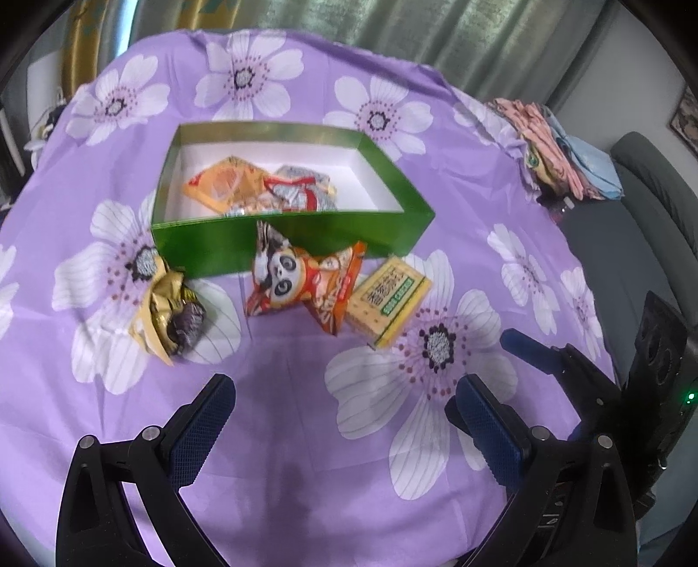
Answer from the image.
**checking depth order, the gold-brown wrapped snack at pixel x=169, y=309 or the green box at pixel x=306, y=232 nearer the camera?**
The gold-brown wrapped snack

**Please report the distance between the lens and the yellow cracker pack at pixel x=388, y=301. In inches, please.**
9.8 in

**Next: the orange panda packet at pixel x=306, y=283 or the silver-red packet at pixel x=300, y=192, which is closer to the camera?**
The orange panda packet

